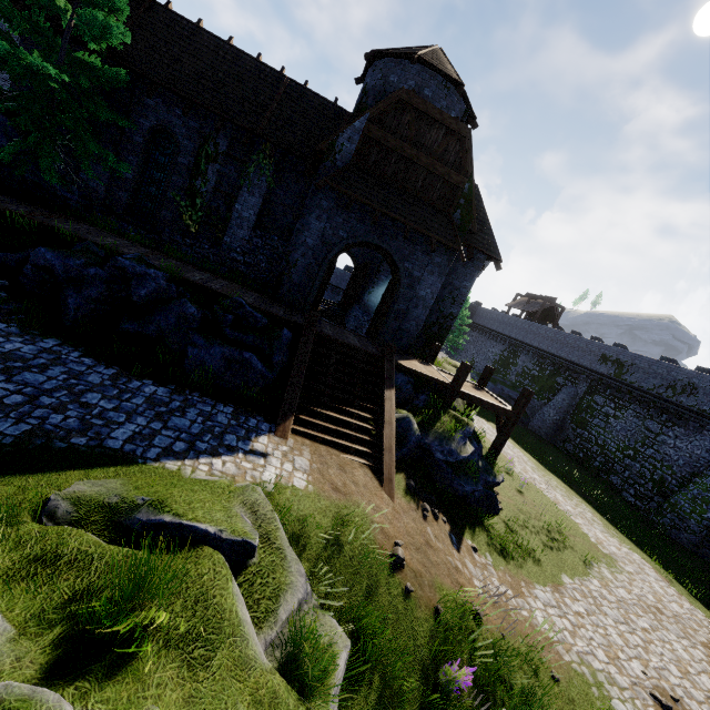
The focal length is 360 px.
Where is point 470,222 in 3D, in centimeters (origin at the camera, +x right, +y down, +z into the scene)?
(473, -541, 1448)

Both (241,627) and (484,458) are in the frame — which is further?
(484,458)

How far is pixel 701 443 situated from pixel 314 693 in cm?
3045

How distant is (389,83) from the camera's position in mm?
16047

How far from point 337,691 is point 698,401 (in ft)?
99.9

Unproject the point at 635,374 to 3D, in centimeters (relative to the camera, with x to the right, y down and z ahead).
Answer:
(2265, 157, 2870)

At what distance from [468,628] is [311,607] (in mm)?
4467

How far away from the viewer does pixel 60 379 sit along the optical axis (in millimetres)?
7121

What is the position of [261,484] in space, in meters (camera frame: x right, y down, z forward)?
(-1.79, 2.47, 6.78)

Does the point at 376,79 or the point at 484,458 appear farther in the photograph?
the point at 376,79

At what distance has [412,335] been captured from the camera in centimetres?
1545

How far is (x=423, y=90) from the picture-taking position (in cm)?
1586

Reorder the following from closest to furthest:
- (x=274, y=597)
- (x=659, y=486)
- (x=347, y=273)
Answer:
(x=274, y=597) < (x=659, y=486) < (x=347, y=273)

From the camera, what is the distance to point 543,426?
34.1 metres

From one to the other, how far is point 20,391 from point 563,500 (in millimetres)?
22795

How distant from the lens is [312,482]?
7.71m

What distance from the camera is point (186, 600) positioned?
12.5 feet

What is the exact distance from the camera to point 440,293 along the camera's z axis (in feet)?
60.0

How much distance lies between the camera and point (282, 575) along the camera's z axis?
4.93 metres

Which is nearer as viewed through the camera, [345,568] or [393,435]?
[345,568]

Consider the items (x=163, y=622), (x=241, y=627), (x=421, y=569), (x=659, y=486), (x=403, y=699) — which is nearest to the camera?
(x=163, y=622)

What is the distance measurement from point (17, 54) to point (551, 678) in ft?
69.1

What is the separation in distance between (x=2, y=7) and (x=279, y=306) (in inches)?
446
